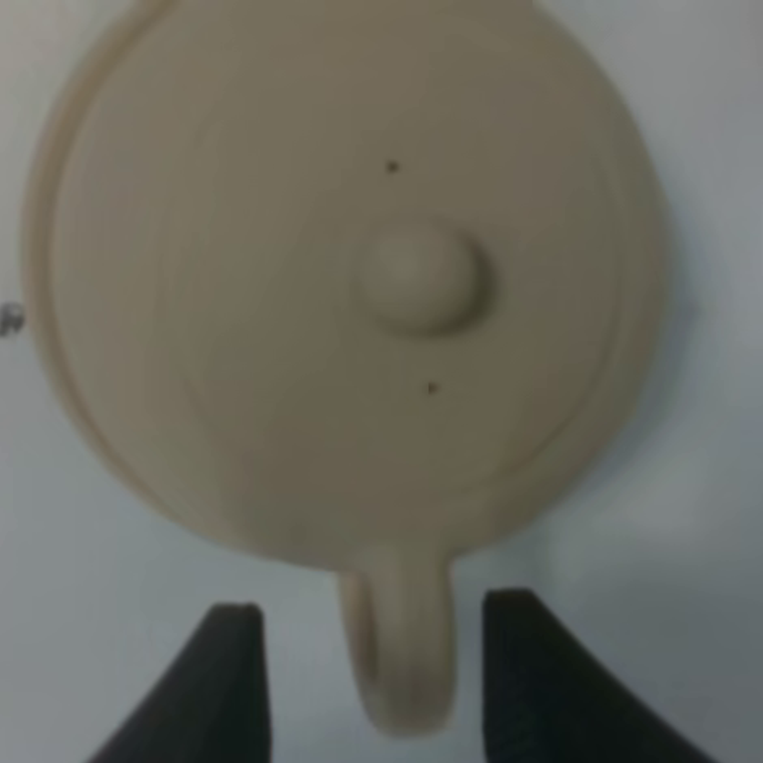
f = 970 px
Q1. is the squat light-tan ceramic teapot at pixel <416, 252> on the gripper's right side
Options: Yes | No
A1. Yes

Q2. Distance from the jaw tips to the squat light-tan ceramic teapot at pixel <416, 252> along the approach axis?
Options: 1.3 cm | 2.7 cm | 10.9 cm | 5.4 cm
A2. 5.4 cm

